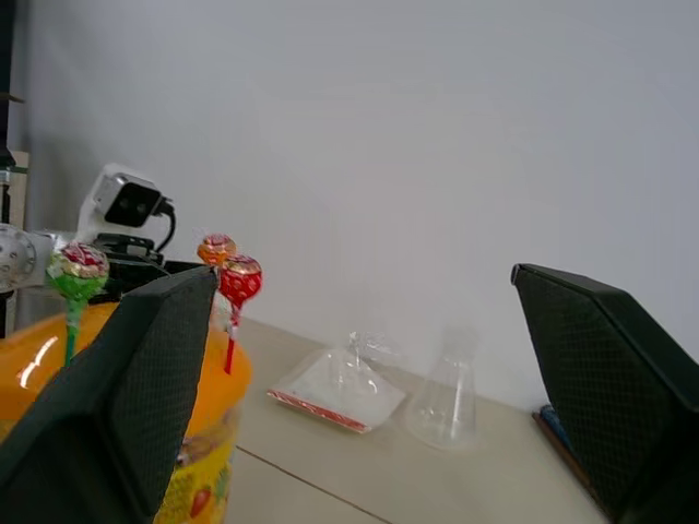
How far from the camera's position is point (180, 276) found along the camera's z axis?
0.090 meters

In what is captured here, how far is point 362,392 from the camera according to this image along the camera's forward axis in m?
0.599

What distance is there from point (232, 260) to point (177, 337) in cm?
16.9

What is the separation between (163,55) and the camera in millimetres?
834

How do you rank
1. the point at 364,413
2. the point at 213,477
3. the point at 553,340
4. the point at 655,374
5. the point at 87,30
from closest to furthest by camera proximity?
the point at 655,374, the point at 553,340, the point at 213,477, the point at 364,413, the point at 87,30

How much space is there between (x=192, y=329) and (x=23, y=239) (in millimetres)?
372

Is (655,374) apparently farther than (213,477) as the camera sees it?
No

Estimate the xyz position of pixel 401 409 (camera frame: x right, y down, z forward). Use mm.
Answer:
(79, 203, 586)

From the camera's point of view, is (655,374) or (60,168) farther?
(60,168)

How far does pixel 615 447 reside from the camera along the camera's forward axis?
0.213 feet

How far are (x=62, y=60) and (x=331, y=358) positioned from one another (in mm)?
860

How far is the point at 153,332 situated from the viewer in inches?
2.61

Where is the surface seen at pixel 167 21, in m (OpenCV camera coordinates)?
(-0.341, -0.465, 0.825)

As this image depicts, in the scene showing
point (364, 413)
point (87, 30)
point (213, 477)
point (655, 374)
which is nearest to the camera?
point (655, 374)

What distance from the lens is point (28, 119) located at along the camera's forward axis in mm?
976

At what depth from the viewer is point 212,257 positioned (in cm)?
23.6

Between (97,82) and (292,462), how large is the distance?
0.867 m

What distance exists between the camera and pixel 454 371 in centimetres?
55.3

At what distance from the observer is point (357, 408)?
1.810 feet

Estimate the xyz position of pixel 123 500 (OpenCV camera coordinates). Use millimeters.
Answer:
(-32, 35, 62)

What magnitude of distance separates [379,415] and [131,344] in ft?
1.748

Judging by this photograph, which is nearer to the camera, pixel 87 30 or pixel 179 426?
pixel 179 426
